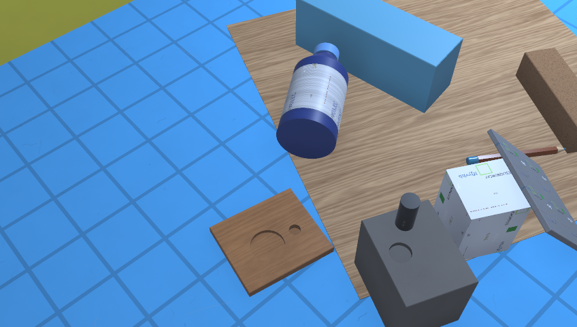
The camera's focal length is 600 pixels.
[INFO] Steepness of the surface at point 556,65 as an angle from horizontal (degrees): 0°
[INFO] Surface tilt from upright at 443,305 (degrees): 0°
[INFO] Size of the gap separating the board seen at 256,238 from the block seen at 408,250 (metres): 0.023 metres
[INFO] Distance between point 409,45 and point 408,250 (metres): 0.254 metres
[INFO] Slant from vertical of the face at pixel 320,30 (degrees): 0°
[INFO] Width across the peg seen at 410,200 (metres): 0.016 metres
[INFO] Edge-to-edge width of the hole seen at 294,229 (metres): 0.012 metres
